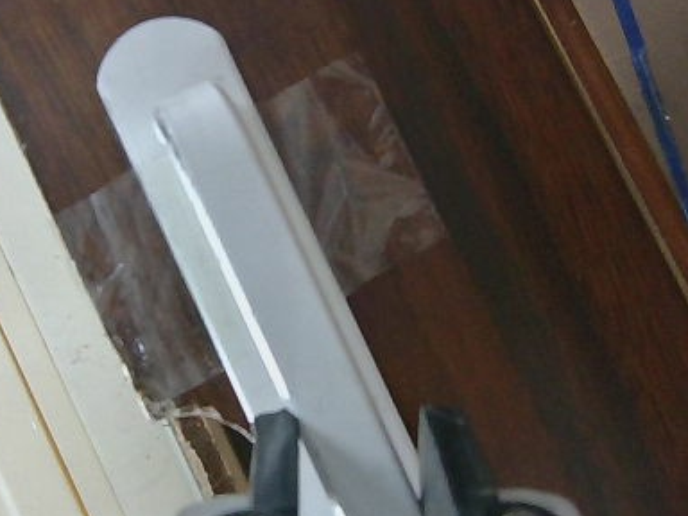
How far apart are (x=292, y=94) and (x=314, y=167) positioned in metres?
0.016

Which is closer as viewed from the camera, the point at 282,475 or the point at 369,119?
the point at 282,475

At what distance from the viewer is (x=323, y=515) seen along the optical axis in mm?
157

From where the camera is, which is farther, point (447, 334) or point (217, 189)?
point (447, 334)

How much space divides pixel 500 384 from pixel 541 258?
12.4 cm

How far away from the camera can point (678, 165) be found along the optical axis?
313mm

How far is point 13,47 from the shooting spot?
0.557ft

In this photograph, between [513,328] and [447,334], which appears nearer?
[447,334]

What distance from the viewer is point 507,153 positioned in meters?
0.317

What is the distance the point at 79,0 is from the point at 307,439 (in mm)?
102

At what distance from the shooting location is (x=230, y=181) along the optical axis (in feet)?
0.478

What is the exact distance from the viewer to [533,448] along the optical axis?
0.674 ft

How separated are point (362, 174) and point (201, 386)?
5.6 cm

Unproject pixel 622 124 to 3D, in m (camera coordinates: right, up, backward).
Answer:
(0.106, 0.051, -0.323)

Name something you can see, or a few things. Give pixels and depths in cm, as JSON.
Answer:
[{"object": "white handle", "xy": [251, 292], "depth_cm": 14.4}]

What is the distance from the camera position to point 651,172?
12.70 inches

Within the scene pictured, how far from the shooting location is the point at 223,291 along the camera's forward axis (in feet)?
0.517

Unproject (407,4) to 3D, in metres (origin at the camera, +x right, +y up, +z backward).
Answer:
(0.024, 0.096, -0.316)
